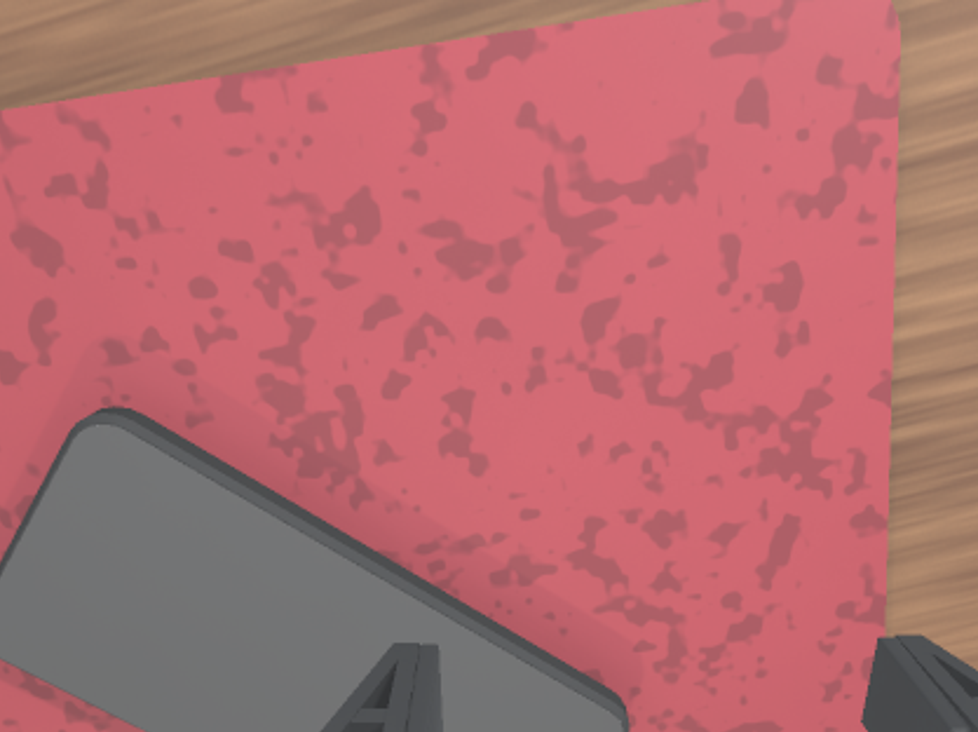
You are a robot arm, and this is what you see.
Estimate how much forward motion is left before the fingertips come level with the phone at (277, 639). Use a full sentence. Along where the gripper points, the separation between its tips and the phone at (277, 639) is 71 millimeters.
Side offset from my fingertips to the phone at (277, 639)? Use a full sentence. Measured sideways from the fingers, the position of the phone at (277, 639) is 73 millimeters left.
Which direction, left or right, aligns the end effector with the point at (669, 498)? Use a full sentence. To reach the point at (669, 498), the hand has to go right.
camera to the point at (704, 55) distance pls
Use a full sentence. In this image, the depth of the point at (704, 55) is roughly 146 millimeters.
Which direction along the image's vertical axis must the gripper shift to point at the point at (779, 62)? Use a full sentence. In the camera picture, the vertical way to aim at the point at (779, 62) is up.
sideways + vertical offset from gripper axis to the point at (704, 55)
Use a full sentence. The end effector points straight at the point at (704, 55) after shifting 20 millimeters right and 82 millimeters up.
